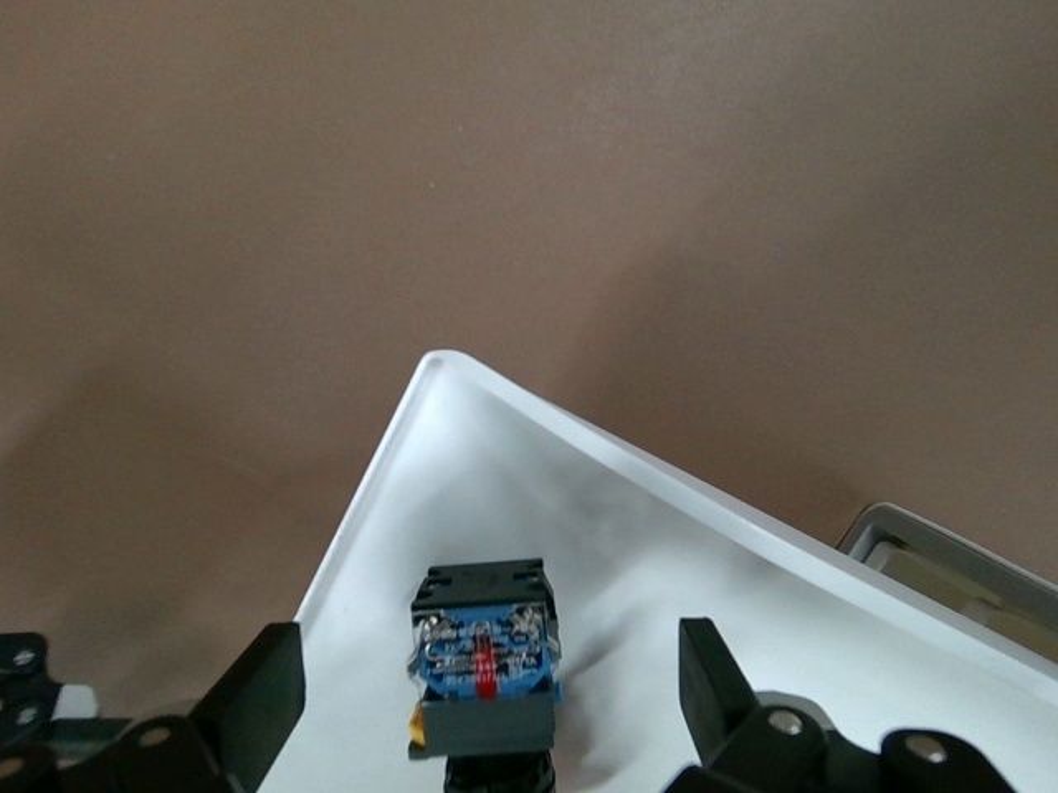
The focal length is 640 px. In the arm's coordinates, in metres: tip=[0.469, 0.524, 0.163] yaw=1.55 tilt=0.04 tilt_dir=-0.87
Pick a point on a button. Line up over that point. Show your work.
Button: at (481, 661)
Where the gripper would land: (490, 631)
Error right in the image ≈ -0.001 m
Error up in the image ≈ -0.001 m
Image right, in the arm's axes = (cos(yaw), sin(yaw)) = (cos(1.55), sin(1.55)) = (0.021, 1.000)
Image up, in the arm's axes = (-sin(yaw), cos(yaw)) = (-1.000, 0.021)
Move = error right · image right + error up · image up = -0.001 · (0.021, 1.000) + (-0.001) · (-1.000, 0.021) = (0.001, -0.001) m
Target = tip + move = (0.469, 0.524) + (0.001, -0.001) = (0.470, 0.523) m
Length of the move = √(0.001² + (-0.001)²) = 0.001 m
Lined up already (within 0.02 m)? 0.001 < 0.02, so yes
